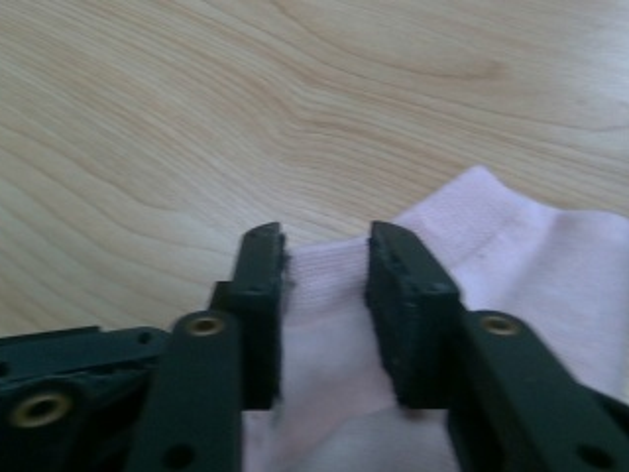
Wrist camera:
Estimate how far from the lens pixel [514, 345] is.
about 64 mm

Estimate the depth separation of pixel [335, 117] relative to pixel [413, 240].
about 51 mm

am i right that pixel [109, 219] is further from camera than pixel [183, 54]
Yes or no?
no

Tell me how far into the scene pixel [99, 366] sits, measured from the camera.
about 74 mm

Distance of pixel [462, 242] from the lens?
about 100 mm

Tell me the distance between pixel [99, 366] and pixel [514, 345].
about 68 mm

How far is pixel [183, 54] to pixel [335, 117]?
about 68 mm

